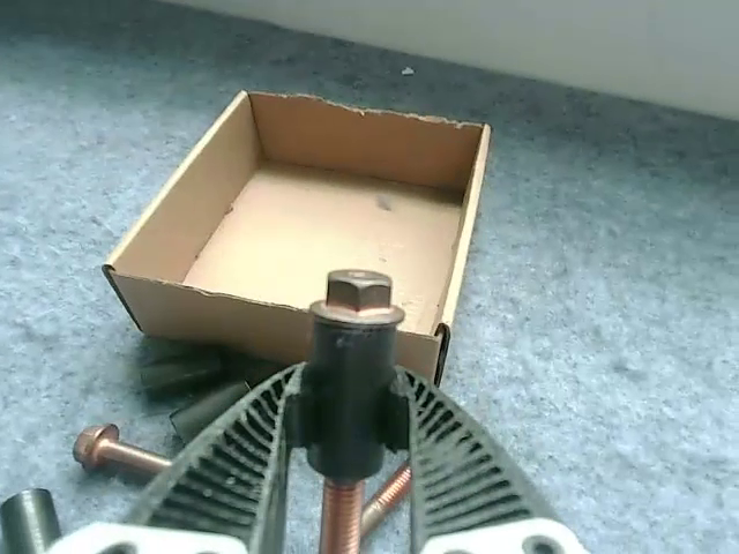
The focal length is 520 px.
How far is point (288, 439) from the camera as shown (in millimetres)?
106

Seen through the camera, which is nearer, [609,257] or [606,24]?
[609,257]

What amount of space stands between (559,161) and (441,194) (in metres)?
0.093

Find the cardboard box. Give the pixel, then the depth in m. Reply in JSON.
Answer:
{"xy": [172, 302], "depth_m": 0.228}

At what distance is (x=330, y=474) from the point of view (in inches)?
4.58

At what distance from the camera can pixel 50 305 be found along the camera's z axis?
0.892 feet

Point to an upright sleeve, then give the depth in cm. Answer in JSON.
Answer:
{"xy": [346, 371], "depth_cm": 11.0}

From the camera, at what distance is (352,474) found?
116 mm

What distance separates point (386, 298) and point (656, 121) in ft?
1.208

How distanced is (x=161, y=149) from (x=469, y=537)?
35.6 centimetres

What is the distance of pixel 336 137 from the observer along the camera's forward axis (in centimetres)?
32.6

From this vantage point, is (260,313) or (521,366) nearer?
(260,313)

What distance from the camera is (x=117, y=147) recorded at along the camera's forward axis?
363mm

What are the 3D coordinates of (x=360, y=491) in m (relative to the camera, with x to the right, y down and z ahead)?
(-0.005, 0.049, 0.121)

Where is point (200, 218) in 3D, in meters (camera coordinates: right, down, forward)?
(-0.100, -0.032, 0.286)

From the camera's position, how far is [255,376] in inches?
9.72

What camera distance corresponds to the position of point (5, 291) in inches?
10.92

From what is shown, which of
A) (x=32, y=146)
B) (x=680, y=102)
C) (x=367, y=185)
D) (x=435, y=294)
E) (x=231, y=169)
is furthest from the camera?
(x=680, y=102)

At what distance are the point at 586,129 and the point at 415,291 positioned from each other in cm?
20.6
